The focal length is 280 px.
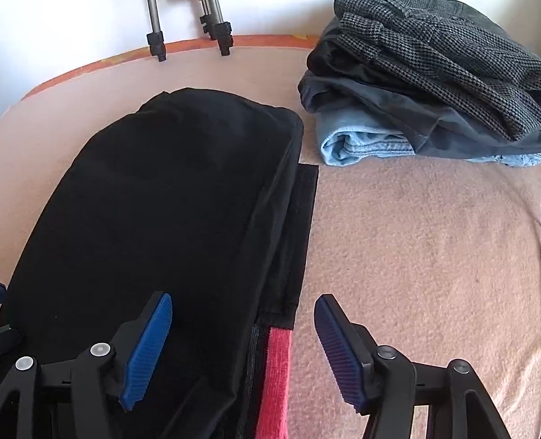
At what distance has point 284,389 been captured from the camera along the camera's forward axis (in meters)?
0.098

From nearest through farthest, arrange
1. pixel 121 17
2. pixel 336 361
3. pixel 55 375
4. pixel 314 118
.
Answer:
1. pixel 55 375
2. pixel 336 361
3. pixel 314 118
4. pixel 121 17

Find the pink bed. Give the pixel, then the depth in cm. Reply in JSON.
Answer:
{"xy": [417, 249], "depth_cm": 14.9}

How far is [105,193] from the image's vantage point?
0.151 metres

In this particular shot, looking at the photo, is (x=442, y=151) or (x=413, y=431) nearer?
(x=413, y=431)

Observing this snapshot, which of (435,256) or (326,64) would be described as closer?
(435,256)

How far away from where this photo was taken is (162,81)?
304 millimetres

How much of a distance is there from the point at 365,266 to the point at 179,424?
0.388 feet

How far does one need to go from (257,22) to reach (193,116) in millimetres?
333

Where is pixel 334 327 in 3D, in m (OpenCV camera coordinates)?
(0.023, 0.037, 0.090)

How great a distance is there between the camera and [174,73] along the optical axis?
1.036 ft

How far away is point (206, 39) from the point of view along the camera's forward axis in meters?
0.395

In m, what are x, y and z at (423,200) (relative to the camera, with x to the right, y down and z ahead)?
(0.104, -0.013, 0.169)

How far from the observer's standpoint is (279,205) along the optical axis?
13.7 centimetres

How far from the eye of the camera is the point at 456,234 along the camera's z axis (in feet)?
0.498

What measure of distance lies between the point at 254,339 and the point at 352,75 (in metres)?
0.176

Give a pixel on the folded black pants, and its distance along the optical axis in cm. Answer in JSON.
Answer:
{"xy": [164, 227], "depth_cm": 13.7}

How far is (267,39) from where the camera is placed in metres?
0.368

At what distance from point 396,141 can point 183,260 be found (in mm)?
163
